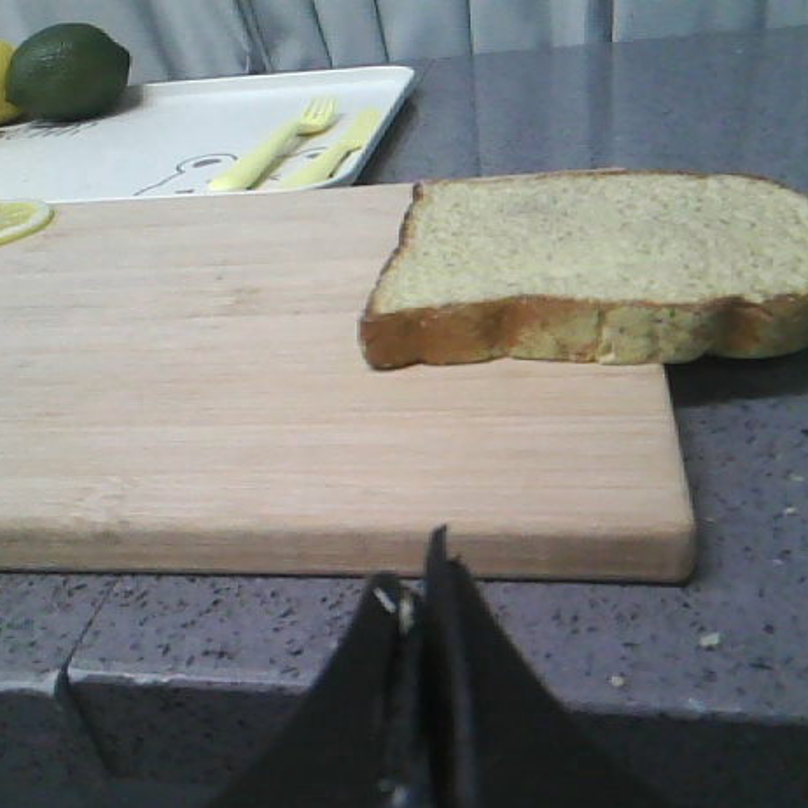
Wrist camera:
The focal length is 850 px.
Looking down the gripper's axis, the fingertips are behind the wooden cutting board @ (200,403) by fourteen centimetres.
In the tool frame, the plain bread @ (604,264) is offset from the fingertips by six centimetres right, two centimetres up and sixteen centimetres forward.
Taken left-right from the claw, the wooden cutting board @ (200,403) is located six centimetres left.
